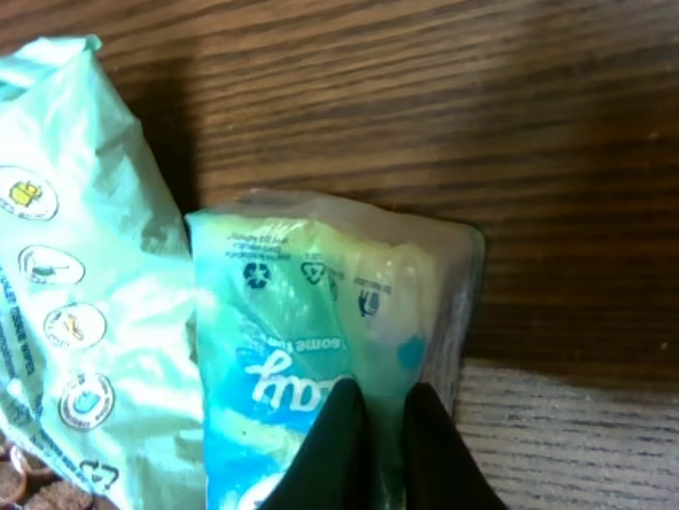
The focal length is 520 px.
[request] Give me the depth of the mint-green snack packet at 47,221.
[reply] approx. 10.2 cm
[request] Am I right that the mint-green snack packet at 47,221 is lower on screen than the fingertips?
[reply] no
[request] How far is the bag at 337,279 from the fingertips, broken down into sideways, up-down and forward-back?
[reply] 1.0 cm to the left; 2.7 cm up; 0.1 cm forward
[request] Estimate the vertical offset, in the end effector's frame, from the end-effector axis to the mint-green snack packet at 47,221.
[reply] 2.8 cm up
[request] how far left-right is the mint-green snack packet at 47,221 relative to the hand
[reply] 6.9 cm to the left
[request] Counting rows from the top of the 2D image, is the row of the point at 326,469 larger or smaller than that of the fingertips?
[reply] larger
